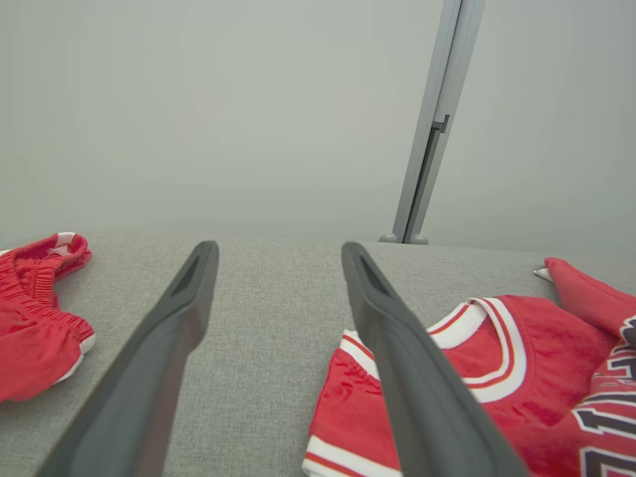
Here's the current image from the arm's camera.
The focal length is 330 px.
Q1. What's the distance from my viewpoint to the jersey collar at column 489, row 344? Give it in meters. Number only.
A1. 0.269

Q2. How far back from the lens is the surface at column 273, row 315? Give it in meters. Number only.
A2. 0.279

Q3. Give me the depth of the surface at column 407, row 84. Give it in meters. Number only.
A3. 0.604

